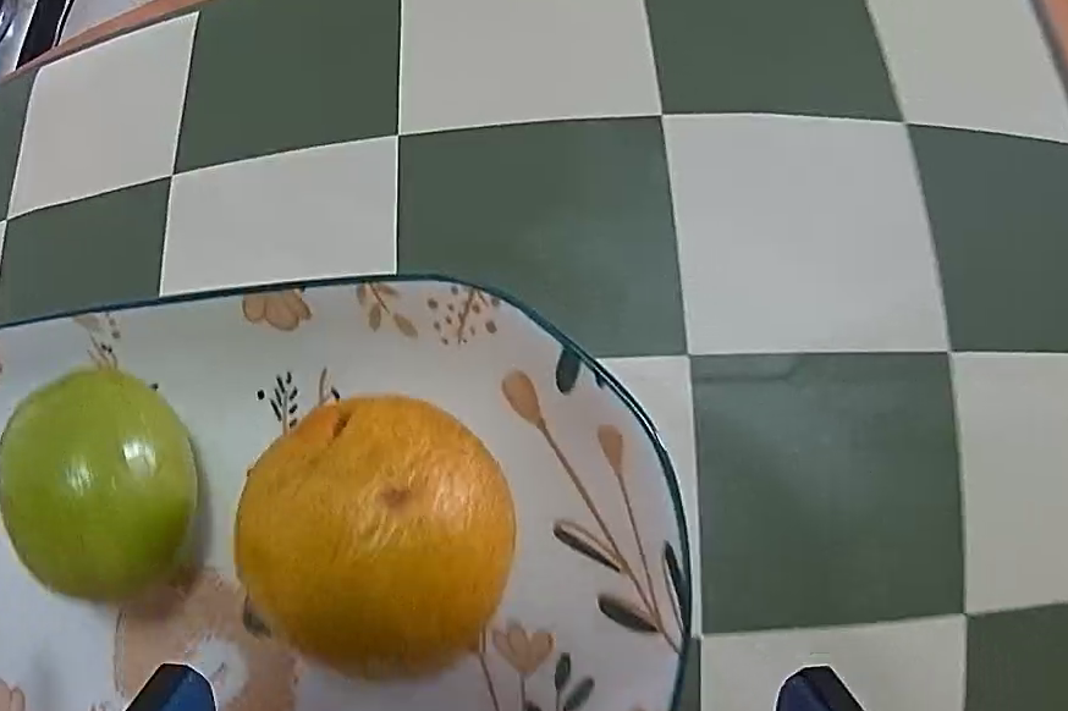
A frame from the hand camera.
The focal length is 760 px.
If the apple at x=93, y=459 is the target, which direction of camera turn would worsen the aim, left or right? right
After spinning the image a half circle, would the apple lie right or left of centre? right
